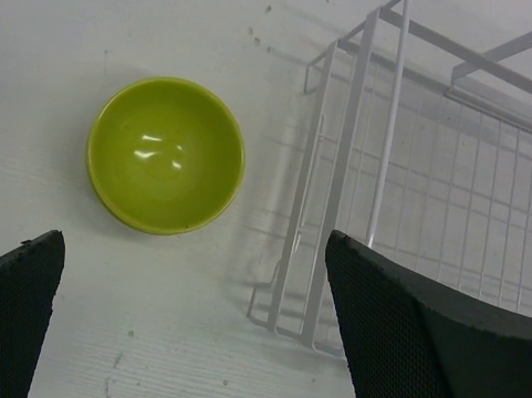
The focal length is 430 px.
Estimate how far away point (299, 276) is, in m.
0.399
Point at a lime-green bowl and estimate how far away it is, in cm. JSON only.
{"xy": [164, 145], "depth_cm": 34.4}
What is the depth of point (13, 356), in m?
0.112
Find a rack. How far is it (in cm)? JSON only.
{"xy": [434, 167], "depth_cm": 46.5}
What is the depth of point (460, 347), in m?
0.069
